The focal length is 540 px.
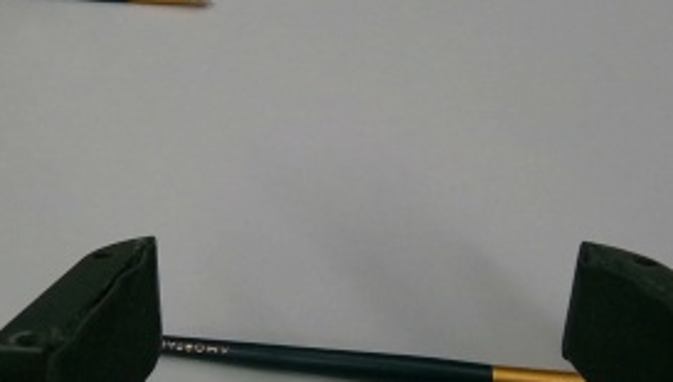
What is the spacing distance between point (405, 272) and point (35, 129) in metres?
0.170

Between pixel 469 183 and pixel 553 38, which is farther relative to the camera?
pixel 553 38

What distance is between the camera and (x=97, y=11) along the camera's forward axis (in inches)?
11.41

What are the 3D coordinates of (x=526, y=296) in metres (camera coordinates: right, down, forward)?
(0.058, 0.033, 0.165)

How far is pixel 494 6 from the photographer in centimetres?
27.6

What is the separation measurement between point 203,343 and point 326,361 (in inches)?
1.46

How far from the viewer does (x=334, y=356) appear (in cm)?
15.0

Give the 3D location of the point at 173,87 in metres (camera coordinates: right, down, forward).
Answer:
(-0.074, -0.047, 0.242)

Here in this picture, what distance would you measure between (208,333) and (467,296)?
80mm

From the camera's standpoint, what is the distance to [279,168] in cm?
20.4

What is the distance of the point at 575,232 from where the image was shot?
0.180 m

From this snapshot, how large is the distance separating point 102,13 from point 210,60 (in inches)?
3.26

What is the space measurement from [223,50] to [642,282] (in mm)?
220

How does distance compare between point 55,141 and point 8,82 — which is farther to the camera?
point 8,82

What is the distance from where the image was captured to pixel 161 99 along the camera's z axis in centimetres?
23.6

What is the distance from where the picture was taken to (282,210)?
0.191 meters

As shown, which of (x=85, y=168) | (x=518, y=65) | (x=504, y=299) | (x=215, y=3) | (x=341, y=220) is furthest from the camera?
(x=215, y=3)

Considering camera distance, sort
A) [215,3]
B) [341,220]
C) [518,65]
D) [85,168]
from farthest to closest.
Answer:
[215,3], [518,65], [85,168], [341,220]

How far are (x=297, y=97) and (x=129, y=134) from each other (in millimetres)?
72

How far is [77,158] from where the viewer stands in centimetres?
21.3

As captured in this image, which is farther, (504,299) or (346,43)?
(346,43)

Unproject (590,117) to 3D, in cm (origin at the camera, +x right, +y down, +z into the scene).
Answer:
(10.0, -2.9, 21.8)

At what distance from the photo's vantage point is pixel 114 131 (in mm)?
223
